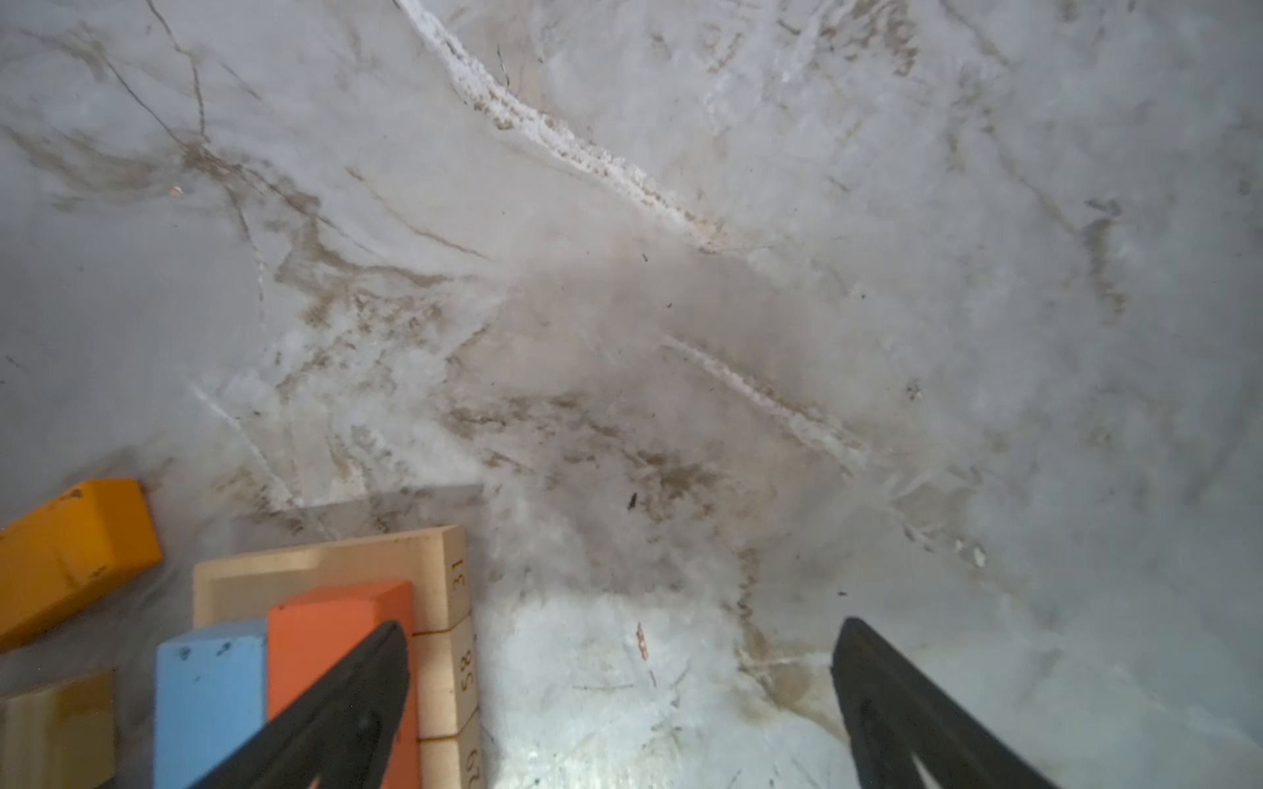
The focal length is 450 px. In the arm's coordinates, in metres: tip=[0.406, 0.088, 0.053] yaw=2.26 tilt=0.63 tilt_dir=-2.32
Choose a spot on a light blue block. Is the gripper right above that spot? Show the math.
Light blue block: pixel (212, 664)
Spot straight below the gripper: (629, 594)
Gap right in the picture ≈ -0.101 m
Gap up in the picture ≈ -0.010 m
Picture right, in the arm's axes = (cos(yaw), sin(yaw)) = (cos(2.26), sin(2.26)) = (-0.636, 0.772)
Picture up, in the arm's axes = (-sin(yaw), cos(yaw)) = (-0.772, -0.636)
Move = gap right * picture right + gap up * picture up = -0.101 * (-0.636, 0.772) + (-0.010) * (-0.772, -0.636) = (0.072, -0.072) m
Target = tip + move = (0.406, 0.088) + (0.072, -0.072) = (0.478, 0.016) m
Length of the move = sqrt(0.072^2 + (-0.072)^2) = 0.102 m
Lined up (within 0.02 m)? 0.102 >= 0.02, so no
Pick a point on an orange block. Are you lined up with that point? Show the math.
Orange block: pixel (318, 626)
Spot straight below the gripper: (629, 594)
Gap right in the picture ≈ -0.075 m
Gap up in the picture ≈ -0.001 m
Picture right, in the arm's axes = (cos(yaw), sin(yaw)) = (cos(2.26), sin(2.26)) = (-0.636, 0.772)
Picture up, in the arm's axes = (-sin(yaw), cos(yaw)) = (-0.772, -0.636)
Move = gap right * picture right + gap up * picture up = -0.075 * (-0.636, 0.772) + (-0.001) * (-0.772, -0.636) = (0.048, -0.057) m
Target = tip + move = (0.406, 0.088) + (0.048, -0.057) = (0.454, 0.031) m
Length of the move = sqrt(0.048^2 + (-0.057)^2) = 0.075 m
Lined up (within 0.02 m)? 0.075 >= 0.02, so no
